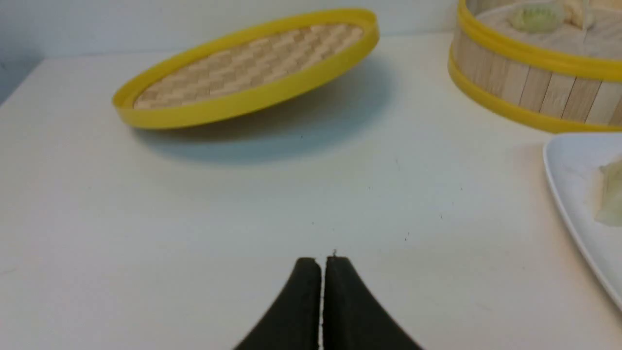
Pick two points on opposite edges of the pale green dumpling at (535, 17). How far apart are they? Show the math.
Actual size ≈ 5.7 cm
Edge pixels: (509, 20), (564, 15)
Apparent size = sqrt((564 - 509)^2 + (20 - 15)^2) = 55 px
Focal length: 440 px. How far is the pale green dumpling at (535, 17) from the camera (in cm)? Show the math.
Distance from the camera = focal length * actual size / apparent size = 440 * 5.7 / 55 = 45.6 cm
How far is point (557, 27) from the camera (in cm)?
47.0
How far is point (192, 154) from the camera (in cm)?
37.2
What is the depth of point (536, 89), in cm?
36.4
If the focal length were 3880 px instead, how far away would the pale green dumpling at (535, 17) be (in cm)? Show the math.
Distance from the camera = focal length * actual size / apparent size = 3880 * 5.7 / 55 = 402.1 cm
